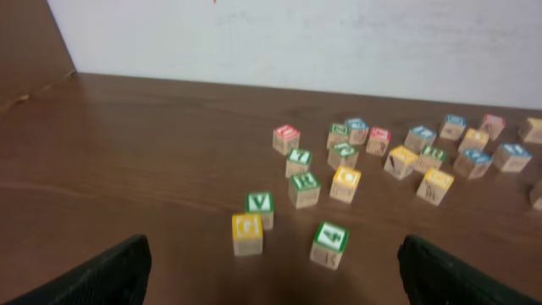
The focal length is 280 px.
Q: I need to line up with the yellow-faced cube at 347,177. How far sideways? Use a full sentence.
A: To be in line with the yellow-faced cube at 347,177, the fingertips should slide 9.4 cm right.
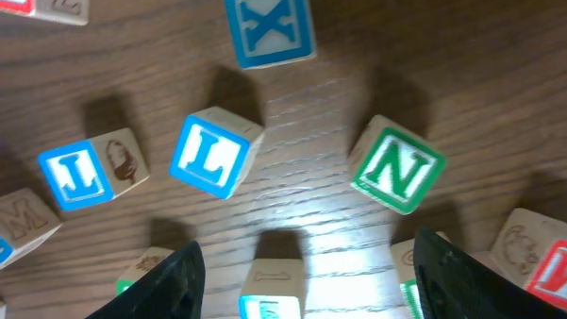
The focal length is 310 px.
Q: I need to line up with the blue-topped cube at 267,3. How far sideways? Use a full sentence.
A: To be in line with the blue-topped cube at 267,3, the fingertips should slide 1.2 cm left.
